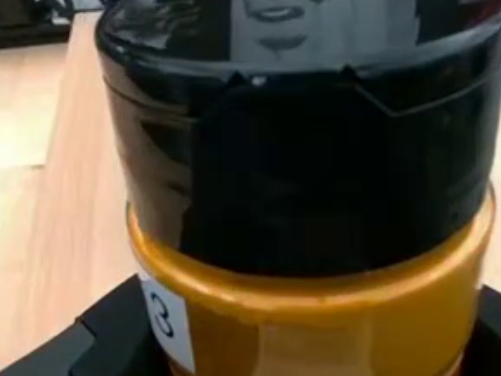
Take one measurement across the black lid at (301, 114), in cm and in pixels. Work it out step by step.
Actual size ≈ 4.0 cm
Edge pixels: (113, 114), (498, 114)
Size in the image = 498 - 113 = 385 px
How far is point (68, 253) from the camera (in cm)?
19.1
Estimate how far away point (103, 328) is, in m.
0.073
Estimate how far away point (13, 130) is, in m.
0.466
